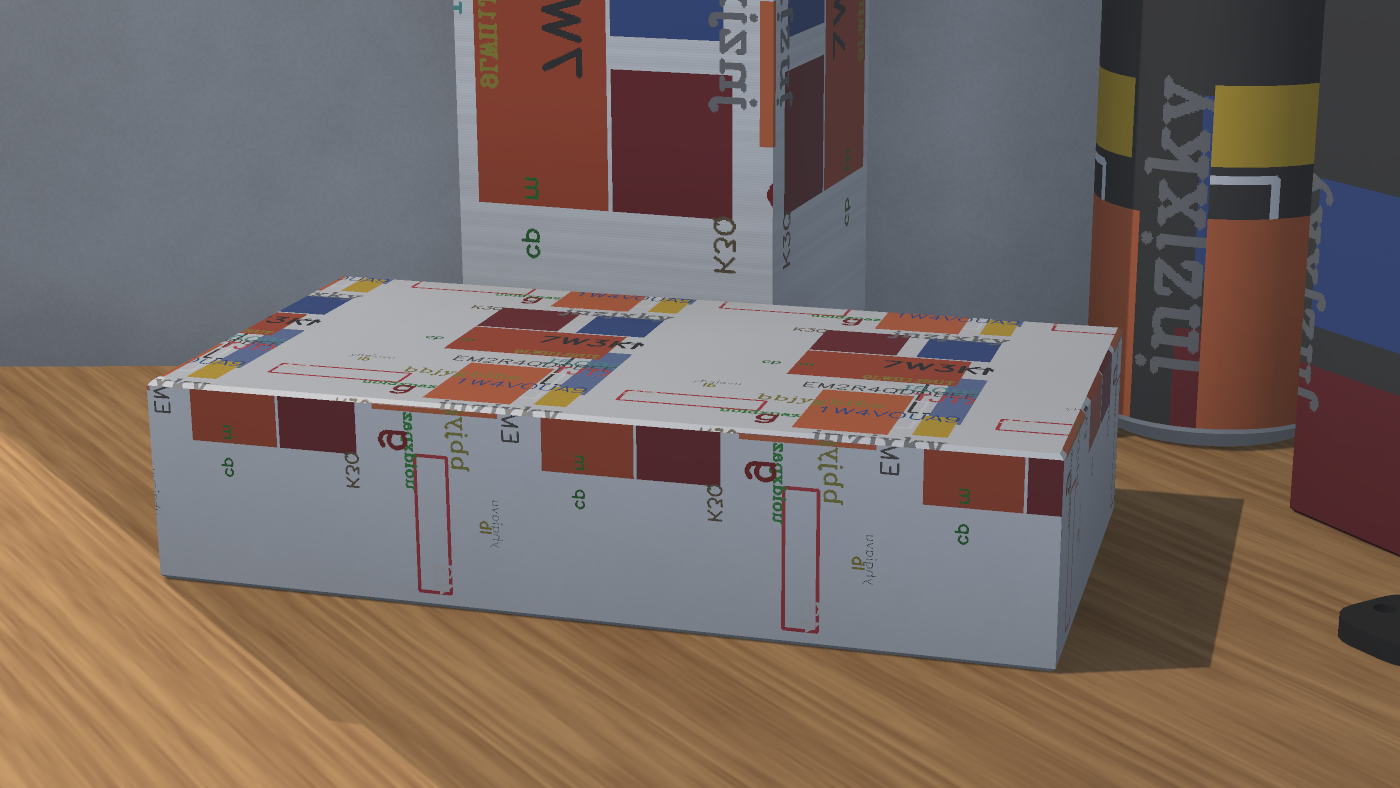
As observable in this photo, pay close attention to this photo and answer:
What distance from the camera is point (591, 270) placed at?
1.571 feet

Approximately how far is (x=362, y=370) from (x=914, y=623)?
110mm

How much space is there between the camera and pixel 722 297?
1.543ft

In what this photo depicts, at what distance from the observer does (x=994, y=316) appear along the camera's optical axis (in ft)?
1.824

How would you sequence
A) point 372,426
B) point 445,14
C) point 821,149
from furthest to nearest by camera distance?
point 445,14 → point 821,149 → point 372,426

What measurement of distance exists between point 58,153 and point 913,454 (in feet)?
0.848

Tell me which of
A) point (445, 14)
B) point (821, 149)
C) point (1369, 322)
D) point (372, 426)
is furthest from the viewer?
point (445, 14)

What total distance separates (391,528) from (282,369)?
0.037 metres

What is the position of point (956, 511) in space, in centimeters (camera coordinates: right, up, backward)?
(4.1, -1.9, -37.9)

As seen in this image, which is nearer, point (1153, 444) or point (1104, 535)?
point (1104, 535)

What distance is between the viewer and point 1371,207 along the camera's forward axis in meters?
0.426

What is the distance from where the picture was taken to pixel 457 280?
0.555 m

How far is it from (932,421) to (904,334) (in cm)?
5.6

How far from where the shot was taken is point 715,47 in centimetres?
45.6

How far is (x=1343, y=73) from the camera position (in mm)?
428

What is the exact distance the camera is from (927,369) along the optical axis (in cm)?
42.0

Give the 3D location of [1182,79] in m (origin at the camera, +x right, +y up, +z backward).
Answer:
(0.098, 0.064, -0.475)

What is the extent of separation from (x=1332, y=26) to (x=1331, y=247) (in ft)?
0.134

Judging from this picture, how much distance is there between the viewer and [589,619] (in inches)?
15.87

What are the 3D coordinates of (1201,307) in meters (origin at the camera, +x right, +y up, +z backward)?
(0.104, 0.018, -0.486)

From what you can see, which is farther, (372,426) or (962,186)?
(962,186)

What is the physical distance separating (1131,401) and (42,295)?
0.256 meters
